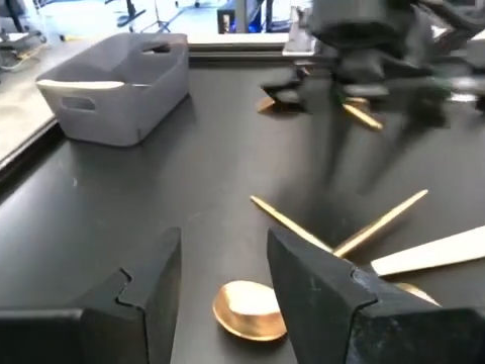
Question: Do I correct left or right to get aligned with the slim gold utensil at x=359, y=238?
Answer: Right, no doubt.

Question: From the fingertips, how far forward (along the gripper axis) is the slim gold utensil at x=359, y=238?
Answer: 132 millimetres along the approach axis.

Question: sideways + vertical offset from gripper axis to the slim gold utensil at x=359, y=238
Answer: It's 119 millimetres right and 72 millimetres down in the gripper's frame.

